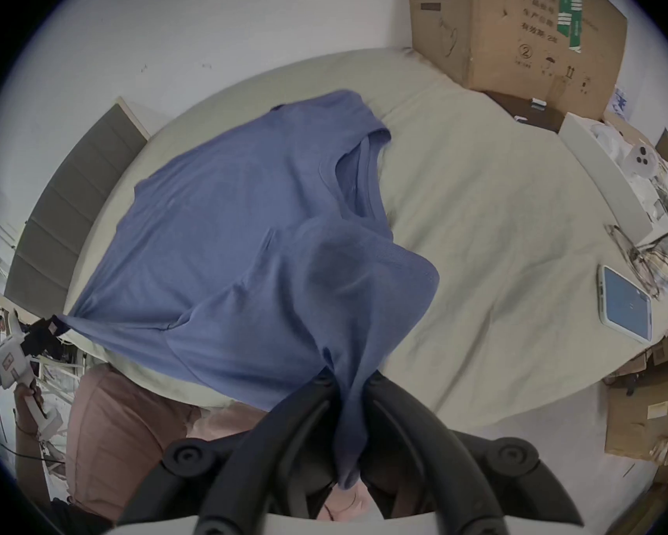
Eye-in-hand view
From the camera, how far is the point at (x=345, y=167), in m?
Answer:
roughly 0.255 m
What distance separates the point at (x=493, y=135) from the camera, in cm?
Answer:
roughly 25.5 cm
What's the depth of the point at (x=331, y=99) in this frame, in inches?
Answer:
roughly 13.4 in
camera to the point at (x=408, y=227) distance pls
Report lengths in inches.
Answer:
roughly 8.4 in
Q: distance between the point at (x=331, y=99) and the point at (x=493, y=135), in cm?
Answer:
roughly 29.1 cm
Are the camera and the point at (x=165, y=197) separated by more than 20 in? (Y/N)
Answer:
N
